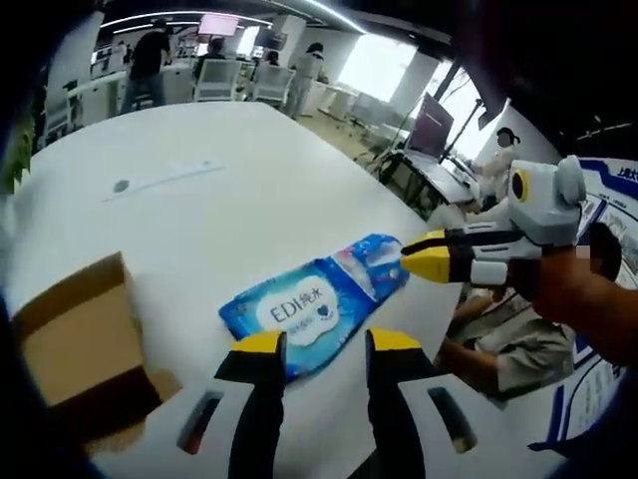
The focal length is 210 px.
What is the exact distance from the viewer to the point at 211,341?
0.640 ft

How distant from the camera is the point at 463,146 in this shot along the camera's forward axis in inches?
126.28

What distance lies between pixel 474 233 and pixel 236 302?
25.6 cm

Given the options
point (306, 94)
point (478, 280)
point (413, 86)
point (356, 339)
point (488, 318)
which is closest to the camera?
point (478, 280)

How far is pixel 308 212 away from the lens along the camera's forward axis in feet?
1.372

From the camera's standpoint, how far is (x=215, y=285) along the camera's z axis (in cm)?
24.4

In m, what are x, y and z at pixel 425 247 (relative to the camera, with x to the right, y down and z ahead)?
(0.099, 0.010, 0.196)

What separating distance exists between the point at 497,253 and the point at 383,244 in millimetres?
213

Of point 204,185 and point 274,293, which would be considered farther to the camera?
point 204,185

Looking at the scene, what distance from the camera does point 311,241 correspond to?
1.200 feet

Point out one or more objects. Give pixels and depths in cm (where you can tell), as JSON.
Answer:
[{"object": "white table", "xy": [250, 191], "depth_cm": 39.5}, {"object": "blue wipes pack", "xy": [314, 302], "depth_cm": 24.8}, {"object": "cardboard shoe box", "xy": [80, 338]}]

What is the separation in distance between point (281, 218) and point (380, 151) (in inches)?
87.43

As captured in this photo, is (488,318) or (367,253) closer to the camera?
(367,253)

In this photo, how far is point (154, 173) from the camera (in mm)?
320

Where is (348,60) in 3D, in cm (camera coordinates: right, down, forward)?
(48.4, -403.1, 351.0)

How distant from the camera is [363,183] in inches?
24.03

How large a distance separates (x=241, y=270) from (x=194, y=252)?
0.077 meters

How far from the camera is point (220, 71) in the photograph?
152.2cm
